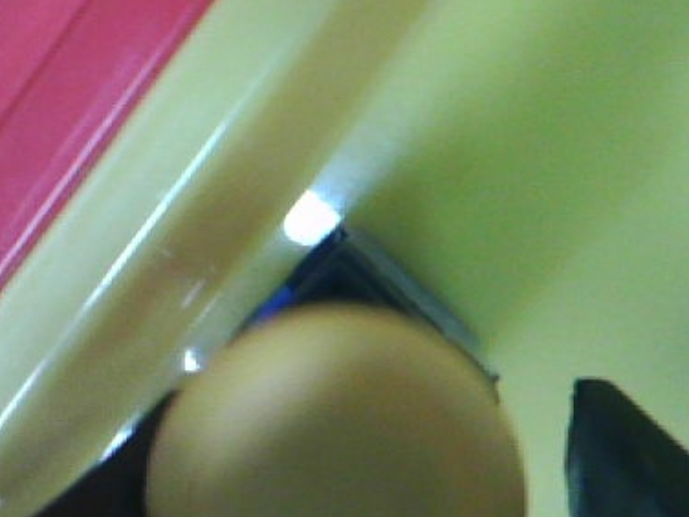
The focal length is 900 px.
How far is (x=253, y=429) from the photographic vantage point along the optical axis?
90 millimetres

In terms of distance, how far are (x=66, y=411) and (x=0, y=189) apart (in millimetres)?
39

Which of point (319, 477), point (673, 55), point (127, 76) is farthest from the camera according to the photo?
point (673, 55)

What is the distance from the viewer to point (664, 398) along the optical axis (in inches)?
6.39

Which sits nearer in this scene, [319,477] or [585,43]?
[319,477]

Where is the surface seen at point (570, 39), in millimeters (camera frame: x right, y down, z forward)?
(40, -38, 155)

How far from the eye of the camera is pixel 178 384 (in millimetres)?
169

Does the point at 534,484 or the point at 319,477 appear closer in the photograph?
the point at 319,477

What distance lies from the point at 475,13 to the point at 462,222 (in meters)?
0.037

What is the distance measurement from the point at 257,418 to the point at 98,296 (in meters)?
0.056

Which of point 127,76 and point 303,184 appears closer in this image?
point 127,76

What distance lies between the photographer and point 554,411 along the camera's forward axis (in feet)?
0.539

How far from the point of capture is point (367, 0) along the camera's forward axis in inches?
5.38

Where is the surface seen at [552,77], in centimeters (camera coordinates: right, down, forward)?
(3.7, -3.2, 15.6)

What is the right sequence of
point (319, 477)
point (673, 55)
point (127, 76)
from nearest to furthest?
point (319, 477) < point (127, 76) < point (673, 55)

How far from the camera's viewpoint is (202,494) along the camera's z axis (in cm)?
9.1

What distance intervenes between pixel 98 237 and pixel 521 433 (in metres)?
0.082

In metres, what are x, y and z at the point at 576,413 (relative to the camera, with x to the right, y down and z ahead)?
(0.028, 0.019, 0.109)

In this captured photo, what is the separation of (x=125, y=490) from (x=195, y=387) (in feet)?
0.041

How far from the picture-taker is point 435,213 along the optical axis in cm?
16.1

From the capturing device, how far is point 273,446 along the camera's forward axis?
90 mm

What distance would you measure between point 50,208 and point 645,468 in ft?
0.301

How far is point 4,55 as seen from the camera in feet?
0.533
